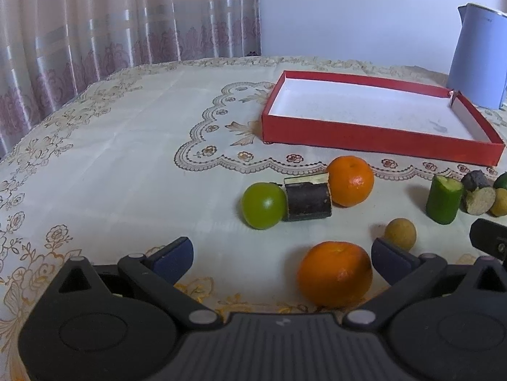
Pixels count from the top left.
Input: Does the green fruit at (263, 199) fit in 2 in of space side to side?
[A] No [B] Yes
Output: [B] Yes
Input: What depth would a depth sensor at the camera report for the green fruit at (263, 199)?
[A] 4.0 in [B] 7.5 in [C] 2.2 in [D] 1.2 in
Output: [B] 7.5 in
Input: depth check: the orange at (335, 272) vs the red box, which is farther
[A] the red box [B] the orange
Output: [A] the red box
